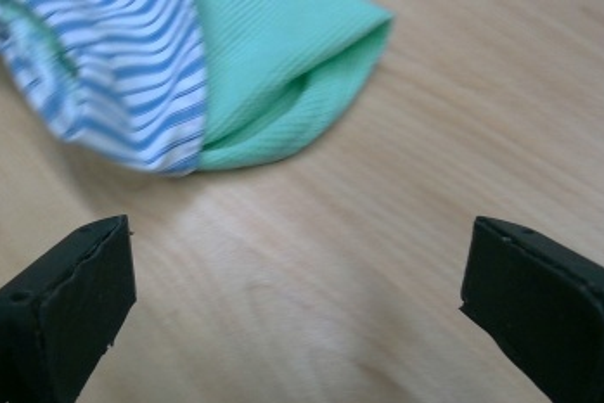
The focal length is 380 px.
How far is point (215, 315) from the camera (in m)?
0.121
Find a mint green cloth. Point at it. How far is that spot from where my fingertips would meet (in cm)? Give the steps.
Where the fingertips would meet: pixel (295, 229), depth ≈ 11.2 cm
Mint green cloth: pixel (293, 49), depth ≈ 14.8 cm
Ahead = object depth - fingertip depth = 14.8 - 11.2 = 3.6 cm
Right of the fingertips ≈ 0.2 cm
Down from the fingertips ≈ -6.9 cm
Distance = sqrt(ahead^2 + right^2 + down^2) = sqrt(3.6^2 + 0.2^2 + (-6.9)^2) = 7.8 cm
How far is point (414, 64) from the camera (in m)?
0.173
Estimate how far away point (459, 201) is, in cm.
14.4
